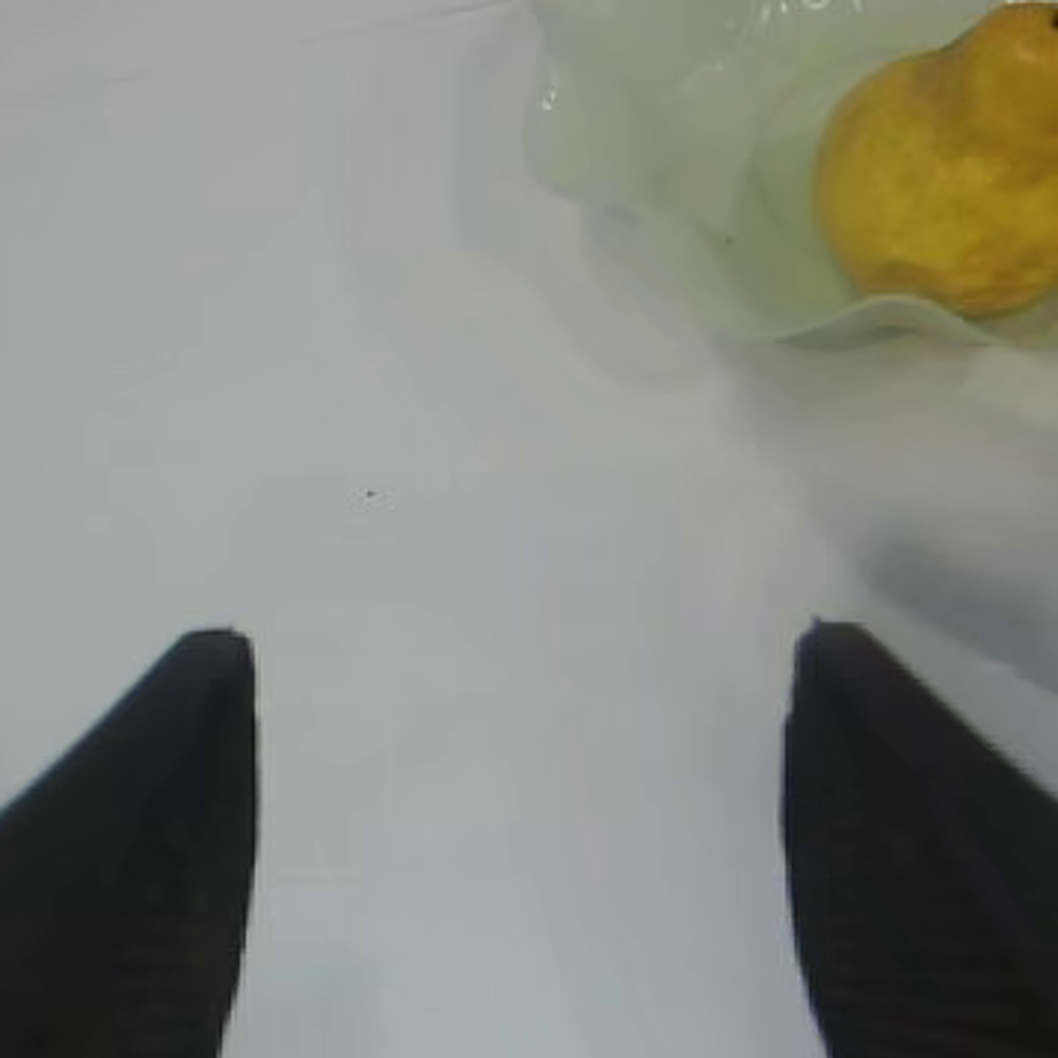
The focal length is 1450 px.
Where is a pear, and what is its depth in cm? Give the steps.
Position in the image: (967, 161)
Opposite edges: (923, 51), (1039, 298)
Apparent size = √((1039 - 923)² + (298 - 51)²) = 273 px
Actual size ≈ 6.8 cm
Distance from the camera = focal length × actual size / apparent size = 1450 × 6.8 / 273 = 36.1 cm
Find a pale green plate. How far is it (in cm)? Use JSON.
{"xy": [668, 13], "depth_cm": 44.7}
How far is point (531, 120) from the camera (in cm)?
39.4
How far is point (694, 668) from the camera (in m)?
0.347
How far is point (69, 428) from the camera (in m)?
0.421
